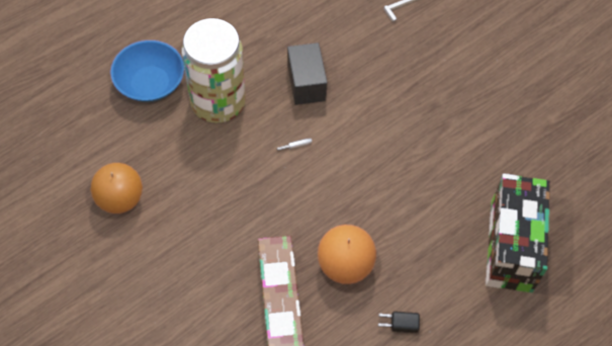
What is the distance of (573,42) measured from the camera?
1.386m

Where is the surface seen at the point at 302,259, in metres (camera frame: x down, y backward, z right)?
(0.112, -1.208, -0.004)

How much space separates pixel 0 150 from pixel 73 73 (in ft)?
0.507

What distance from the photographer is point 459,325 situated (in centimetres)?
116.9

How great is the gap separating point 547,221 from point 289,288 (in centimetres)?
33.0

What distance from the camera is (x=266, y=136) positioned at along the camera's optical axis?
51.09 inches

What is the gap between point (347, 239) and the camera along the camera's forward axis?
1148 millimetres

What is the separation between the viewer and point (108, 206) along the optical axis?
1.197 metres

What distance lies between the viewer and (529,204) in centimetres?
116.5

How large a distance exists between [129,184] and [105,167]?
4.1cm

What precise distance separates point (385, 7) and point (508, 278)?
0.469 meters

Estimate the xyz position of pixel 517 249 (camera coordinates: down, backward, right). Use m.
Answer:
(0.093, -1.135, 0.257)

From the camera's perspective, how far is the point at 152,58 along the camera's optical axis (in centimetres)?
134.5

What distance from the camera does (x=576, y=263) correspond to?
121.3 centimetres
